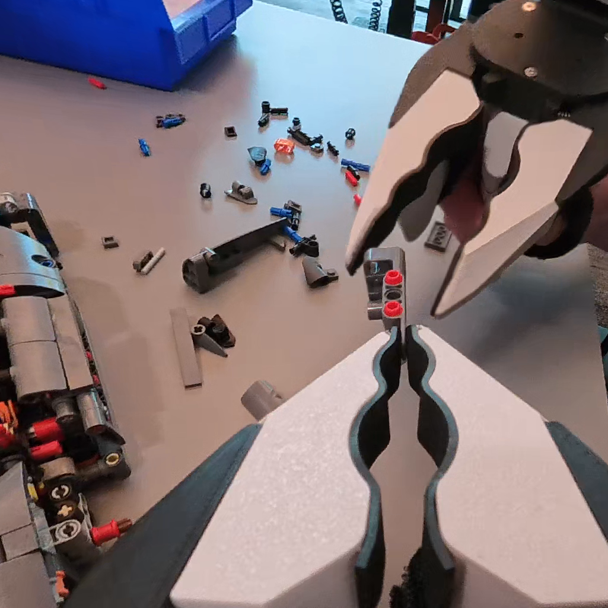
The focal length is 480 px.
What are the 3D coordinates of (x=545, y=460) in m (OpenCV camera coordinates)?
(0.043, 0.028, 0.075)

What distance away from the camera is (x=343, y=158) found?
436 mm

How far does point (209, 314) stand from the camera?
0.960 ft

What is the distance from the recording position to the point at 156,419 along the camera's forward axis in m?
0.239

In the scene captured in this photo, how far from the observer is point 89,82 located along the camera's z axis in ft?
1.649

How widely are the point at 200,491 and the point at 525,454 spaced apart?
5.7 centimetres

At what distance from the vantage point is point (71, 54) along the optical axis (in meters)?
0.506

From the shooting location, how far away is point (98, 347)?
272mm

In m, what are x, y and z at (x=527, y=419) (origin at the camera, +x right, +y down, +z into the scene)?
(0.044, 0.023, 0.086)

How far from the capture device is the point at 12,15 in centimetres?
49.5

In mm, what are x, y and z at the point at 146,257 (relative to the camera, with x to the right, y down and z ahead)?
(-87, -22, 318)

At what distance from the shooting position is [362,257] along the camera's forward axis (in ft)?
0.642

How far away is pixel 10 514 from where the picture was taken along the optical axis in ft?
0.514
